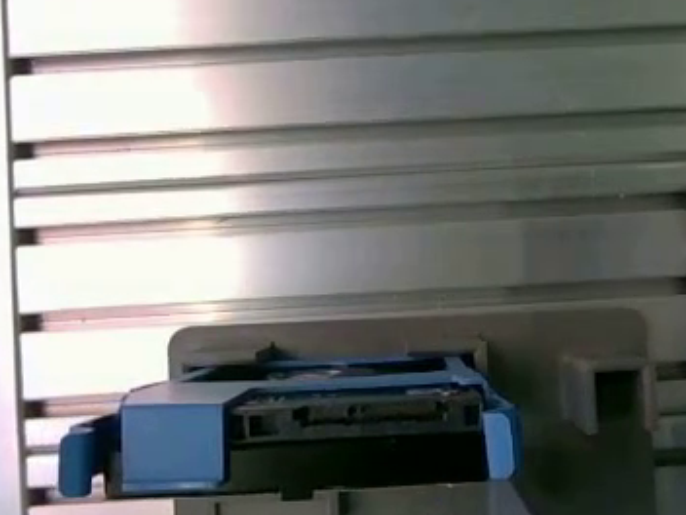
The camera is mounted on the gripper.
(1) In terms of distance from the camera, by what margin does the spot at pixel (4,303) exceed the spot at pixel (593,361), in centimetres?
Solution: 6.2 cm
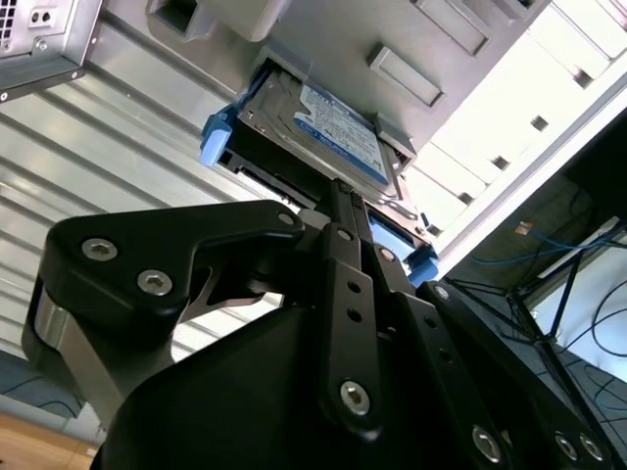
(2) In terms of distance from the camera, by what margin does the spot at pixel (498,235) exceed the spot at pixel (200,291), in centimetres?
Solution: 119.8 cm
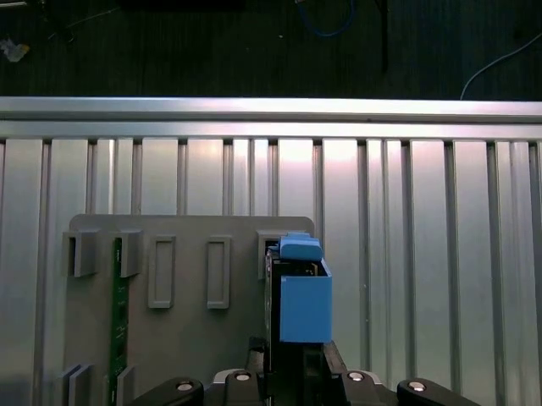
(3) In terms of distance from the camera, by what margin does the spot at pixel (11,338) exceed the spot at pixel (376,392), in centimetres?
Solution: 18.0 cm
